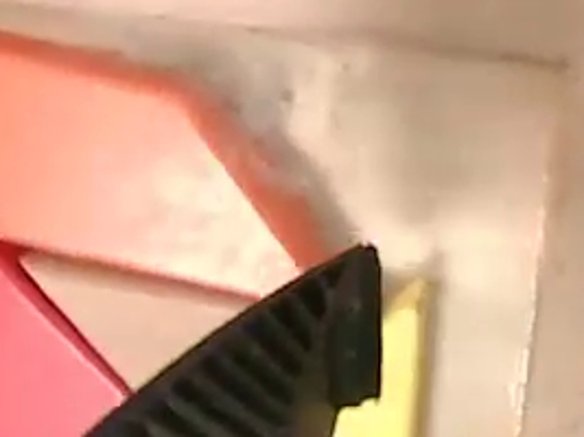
<question>Could you check if the surface at (x=324, y=407) is closer to the camera than 25cm?</question>
<answer>Yes.</answer>
<question>Verify: the surface at (x=3, y=431) has smaller depth from the camera than the surface at (x=259, y=324).</question>
<answer>No.</answer>
<question>What's the depth to the surface at (x=348, y=182)? Use a full sentence.</question>
<answer>The depth of the surface at (x=348, y=182) is 13.5cm.</answer>
